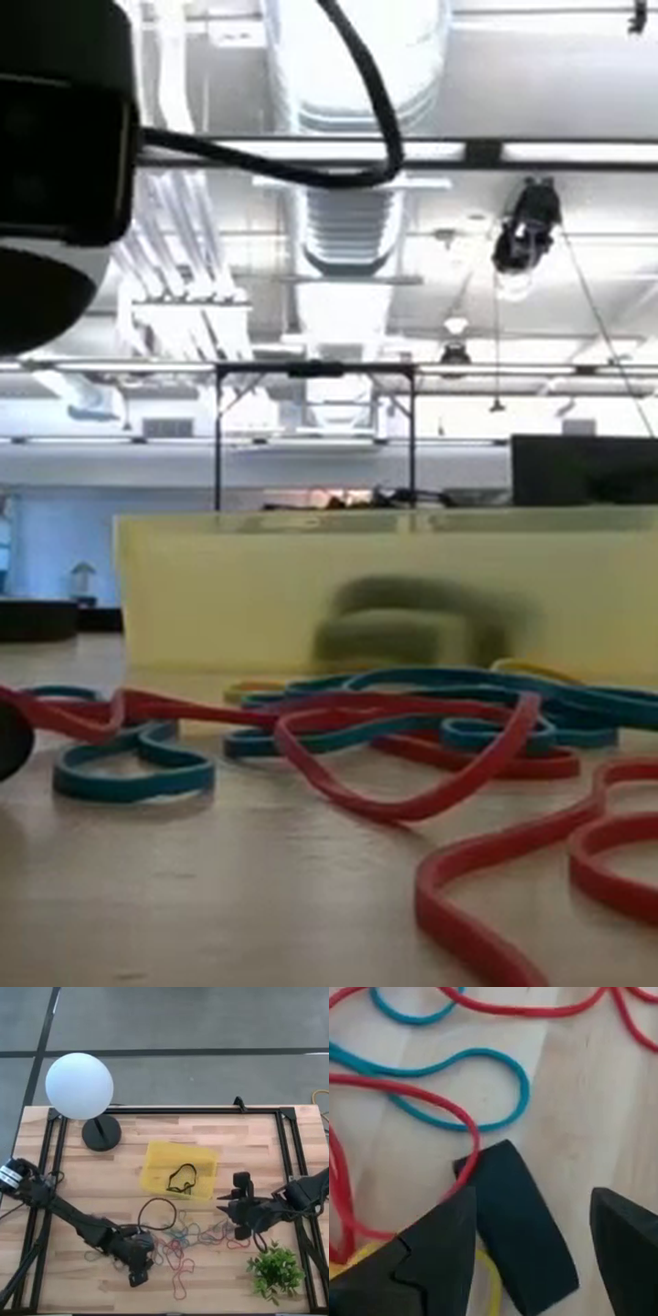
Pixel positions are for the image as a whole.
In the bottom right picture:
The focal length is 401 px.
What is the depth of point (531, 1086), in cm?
14.4
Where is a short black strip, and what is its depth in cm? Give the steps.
Position in the image: (514, 1231)
Endpoints: (483, 1154), (553, 1303)
Size in pixels = √((553 - 483)² + (1303 - 1154)²) = 165 px
Physical size ≈ 5.2 cm
Distance = focal length × physical size / size in pixels = 401 × 5.2 / 165 = 12.6 cm
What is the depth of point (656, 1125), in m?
0.166
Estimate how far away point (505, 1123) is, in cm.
13.7
